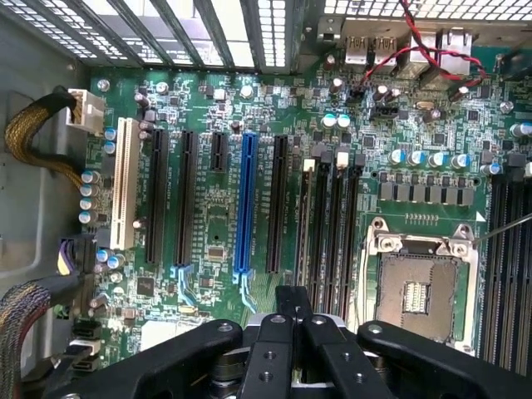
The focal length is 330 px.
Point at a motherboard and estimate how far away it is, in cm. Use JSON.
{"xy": [237, 186], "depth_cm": 22.3}
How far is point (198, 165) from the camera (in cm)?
22.4
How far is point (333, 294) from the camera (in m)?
0.217
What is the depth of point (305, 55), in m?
0.222
